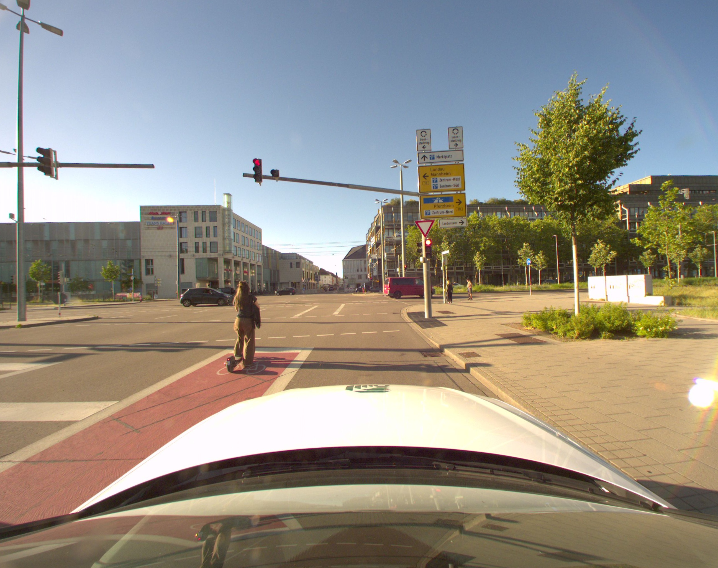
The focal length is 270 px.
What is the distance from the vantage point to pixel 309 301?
24630 millimetres

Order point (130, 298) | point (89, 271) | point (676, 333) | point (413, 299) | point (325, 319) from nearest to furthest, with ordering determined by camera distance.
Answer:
1. point (676, 333)
2. point (325, 319)
3. point (413, 299)
4. point (130, 298)
5. point (89, 271)

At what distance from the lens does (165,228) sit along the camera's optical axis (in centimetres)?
6074

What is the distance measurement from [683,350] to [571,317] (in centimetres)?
176

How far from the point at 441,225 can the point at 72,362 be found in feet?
37.4

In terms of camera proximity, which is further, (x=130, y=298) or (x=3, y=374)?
(x=130, y=298)

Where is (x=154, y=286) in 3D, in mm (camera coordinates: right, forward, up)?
(-44051, 56519, -781)

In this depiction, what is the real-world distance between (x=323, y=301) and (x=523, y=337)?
1912 centimetres

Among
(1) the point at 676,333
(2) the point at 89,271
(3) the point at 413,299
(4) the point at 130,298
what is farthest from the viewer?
(2) the point at 89,271

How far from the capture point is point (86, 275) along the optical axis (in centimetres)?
5935

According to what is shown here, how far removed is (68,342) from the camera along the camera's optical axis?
24.3 ft

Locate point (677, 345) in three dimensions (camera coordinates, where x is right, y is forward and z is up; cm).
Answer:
(596, 510, -118)

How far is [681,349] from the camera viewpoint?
4.82 metres

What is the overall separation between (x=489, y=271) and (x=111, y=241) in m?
88.7

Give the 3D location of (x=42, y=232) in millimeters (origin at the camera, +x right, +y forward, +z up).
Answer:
(-70225, 58674, 10790)

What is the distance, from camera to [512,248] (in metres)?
56.7

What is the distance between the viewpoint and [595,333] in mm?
6469

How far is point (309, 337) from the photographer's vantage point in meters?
7.77

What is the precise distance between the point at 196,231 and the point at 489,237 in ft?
214

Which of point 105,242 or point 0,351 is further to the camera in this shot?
point 105,242

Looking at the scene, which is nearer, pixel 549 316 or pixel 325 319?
pixel 549 316

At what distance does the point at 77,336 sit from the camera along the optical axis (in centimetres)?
843

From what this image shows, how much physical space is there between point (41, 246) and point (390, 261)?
254ft
